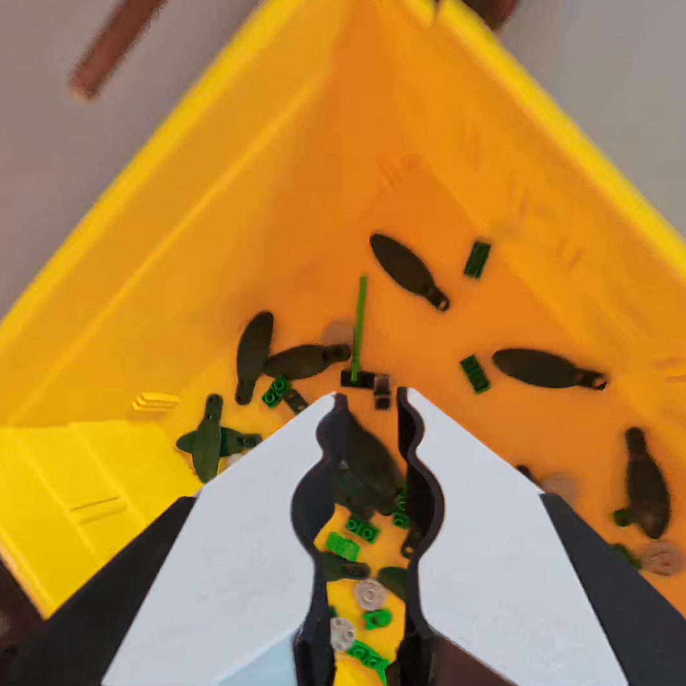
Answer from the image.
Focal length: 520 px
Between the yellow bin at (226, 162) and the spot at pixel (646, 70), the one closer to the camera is the yellow bin at (226, 162).
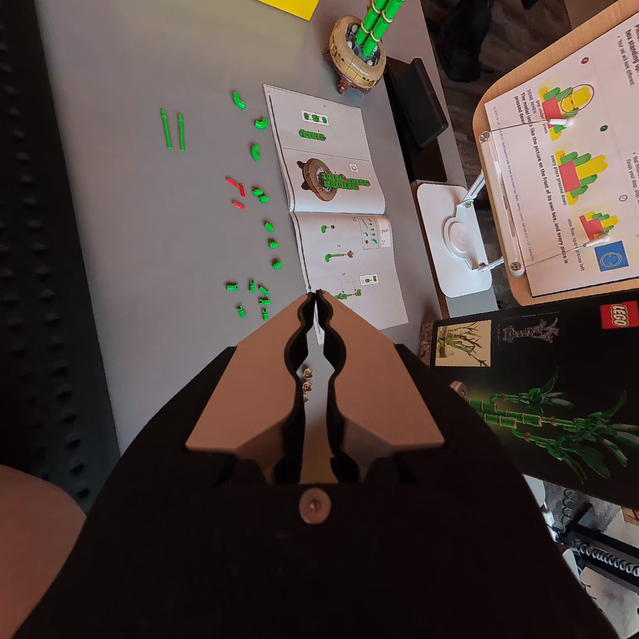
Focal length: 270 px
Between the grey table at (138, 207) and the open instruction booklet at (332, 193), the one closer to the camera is the grey table.
